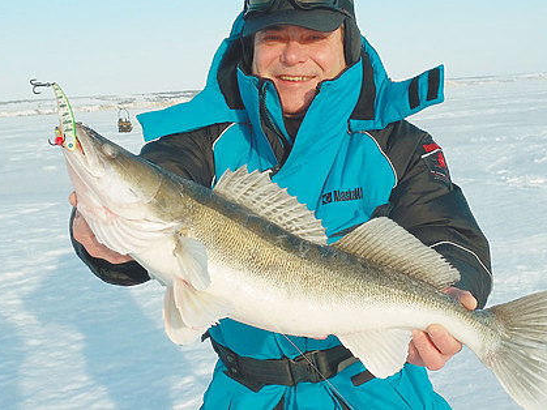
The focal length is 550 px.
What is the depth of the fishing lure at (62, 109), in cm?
184.9
